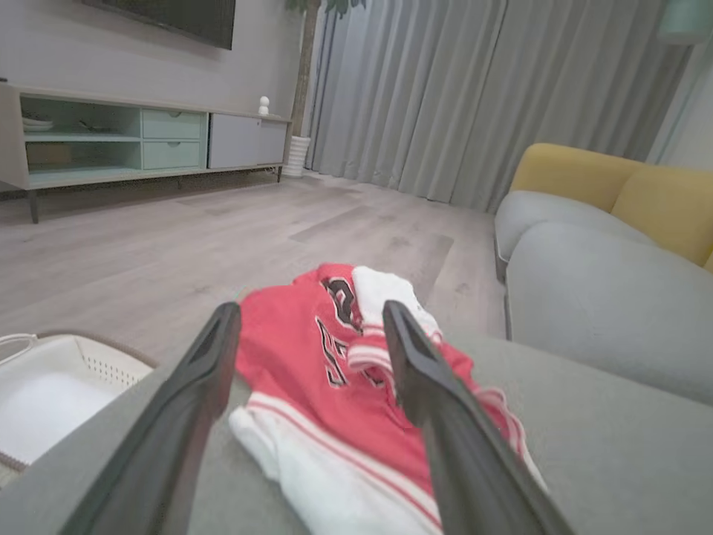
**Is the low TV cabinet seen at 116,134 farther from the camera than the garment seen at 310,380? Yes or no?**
yes

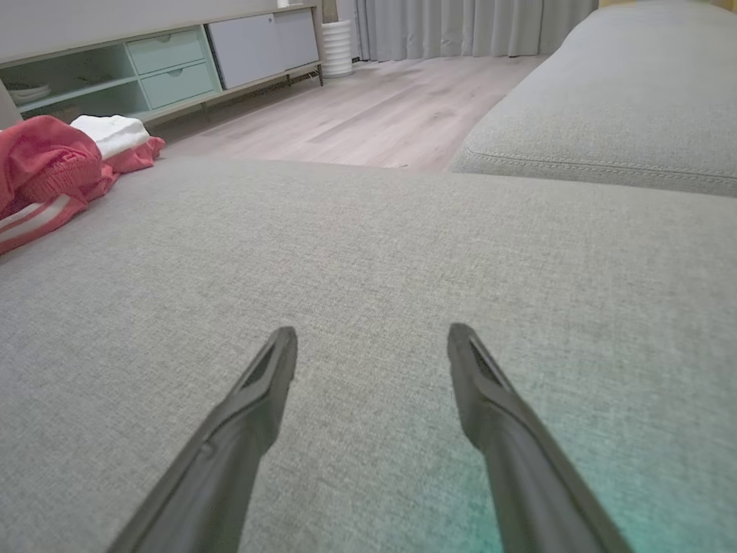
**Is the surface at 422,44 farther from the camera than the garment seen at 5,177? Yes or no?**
yes

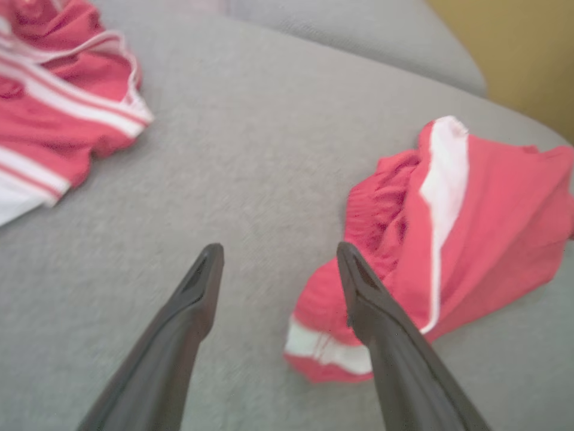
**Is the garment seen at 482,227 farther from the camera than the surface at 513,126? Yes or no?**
no

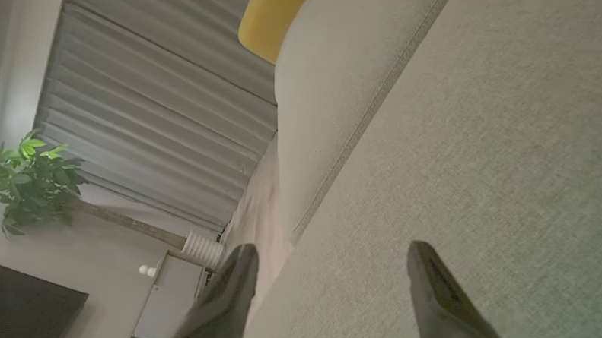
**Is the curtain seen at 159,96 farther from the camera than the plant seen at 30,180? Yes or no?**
yes

